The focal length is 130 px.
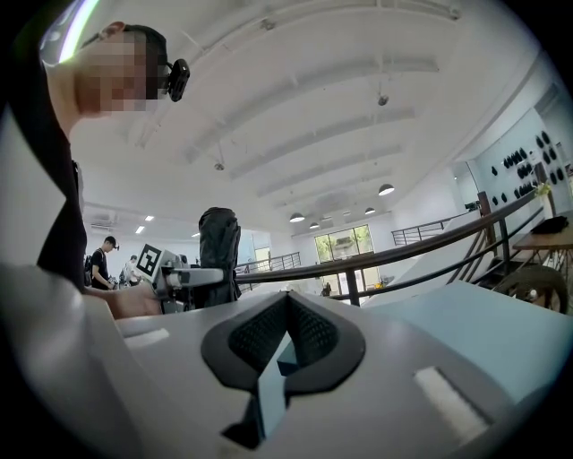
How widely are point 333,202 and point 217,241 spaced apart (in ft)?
21.299

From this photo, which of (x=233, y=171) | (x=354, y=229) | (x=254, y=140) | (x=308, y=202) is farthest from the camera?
(x=354, y=229)

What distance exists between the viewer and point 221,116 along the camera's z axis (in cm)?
199.4

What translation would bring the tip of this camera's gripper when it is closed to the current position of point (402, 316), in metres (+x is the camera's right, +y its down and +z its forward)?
(0.513, 0.353, 0.319)

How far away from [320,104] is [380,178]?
4.093 meters

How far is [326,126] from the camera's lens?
277.6 cm

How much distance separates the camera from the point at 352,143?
10.744ft

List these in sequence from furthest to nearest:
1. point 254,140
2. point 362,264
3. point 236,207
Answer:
1. point 236,207
2. point 254,140
3. point 362,264

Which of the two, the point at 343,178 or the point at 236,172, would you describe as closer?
the point at 236,172

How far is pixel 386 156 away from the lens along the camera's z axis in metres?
3.667

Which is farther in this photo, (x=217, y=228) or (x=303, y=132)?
(x=303, y=132)

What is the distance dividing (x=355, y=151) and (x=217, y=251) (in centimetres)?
456.5

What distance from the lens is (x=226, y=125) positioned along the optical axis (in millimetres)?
2220

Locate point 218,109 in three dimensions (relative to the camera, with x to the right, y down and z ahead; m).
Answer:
(-1.281, -2.125, 1.856)

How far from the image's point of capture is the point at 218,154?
289.2cm

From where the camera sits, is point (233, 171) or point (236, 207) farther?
point (236, 207)

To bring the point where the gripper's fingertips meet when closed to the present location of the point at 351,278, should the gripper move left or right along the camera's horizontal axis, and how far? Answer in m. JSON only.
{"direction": "right", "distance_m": 0.401}

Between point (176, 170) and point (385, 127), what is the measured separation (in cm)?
564.5

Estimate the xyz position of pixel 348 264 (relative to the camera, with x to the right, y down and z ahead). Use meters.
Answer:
(0.373, 0.238, 0.785)

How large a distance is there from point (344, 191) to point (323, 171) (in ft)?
5.736

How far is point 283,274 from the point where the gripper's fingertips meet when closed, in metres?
0.884

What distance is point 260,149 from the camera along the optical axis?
10.415ft

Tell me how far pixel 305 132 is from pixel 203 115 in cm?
226.6

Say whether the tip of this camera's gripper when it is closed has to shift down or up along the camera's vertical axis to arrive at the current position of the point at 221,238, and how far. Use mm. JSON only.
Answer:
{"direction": "up", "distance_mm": 26}

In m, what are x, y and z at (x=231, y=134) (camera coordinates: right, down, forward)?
(-1.243, -1.988, 2.470)

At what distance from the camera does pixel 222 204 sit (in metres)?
4.297

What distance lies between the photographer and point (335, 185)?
5.095 metres
